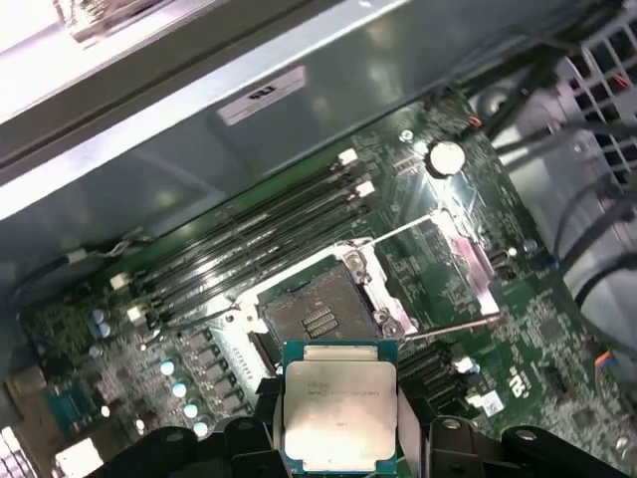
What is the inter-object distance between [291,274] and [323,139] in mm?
82

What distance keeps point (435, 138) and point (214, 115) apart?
157 millimetres

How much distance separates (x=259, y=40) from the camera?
0.295 ft

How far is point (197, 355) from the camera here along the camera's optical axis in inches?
9.35

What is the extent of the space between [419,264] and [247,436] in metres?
0.165

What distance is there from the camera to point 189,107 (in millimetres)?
90

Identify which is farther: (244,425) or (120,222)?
(120,222)

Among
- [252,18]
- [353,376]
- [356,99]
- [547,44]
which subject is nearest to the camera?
[252,18]

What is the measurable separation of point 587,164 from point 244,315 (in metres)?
0.240

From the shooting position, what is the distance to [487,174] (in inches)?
9.47

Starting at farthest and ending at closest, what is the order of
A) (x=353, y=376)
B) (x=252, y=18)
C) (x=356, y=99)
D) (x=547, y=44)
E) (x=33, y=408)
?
(x=547, y=44), (x=33, y=408), (x=356, y=99), (x=353, y=376), (x=252, y=18)

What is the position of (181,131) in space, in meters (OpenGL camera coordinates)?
(-0.041, 0.034, -0.119)

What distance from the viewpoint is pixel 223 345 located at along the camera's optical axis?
0.239 m

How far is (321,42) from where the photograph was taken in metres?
0.091

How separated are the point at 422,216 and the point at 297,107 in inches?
4.67

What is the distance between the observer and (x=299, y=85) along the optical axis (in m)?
0.133

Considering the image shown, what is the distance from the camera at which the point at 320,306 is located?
0.237 metres

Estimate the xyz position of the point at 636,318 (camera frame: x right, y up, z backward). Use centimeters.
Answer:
(20.8, -4.9, -25.5)

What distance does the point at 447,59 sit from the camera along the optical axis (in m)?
0.194

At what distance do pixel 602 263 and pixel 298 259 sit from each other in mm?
198

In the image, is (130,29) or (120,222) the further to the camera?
(130,29)

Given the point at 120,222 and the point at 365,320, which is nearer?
the point at 120,222

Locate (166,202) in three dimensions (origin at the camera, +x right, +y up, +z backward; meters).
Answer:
(-0.074, 0.020, -0.191)
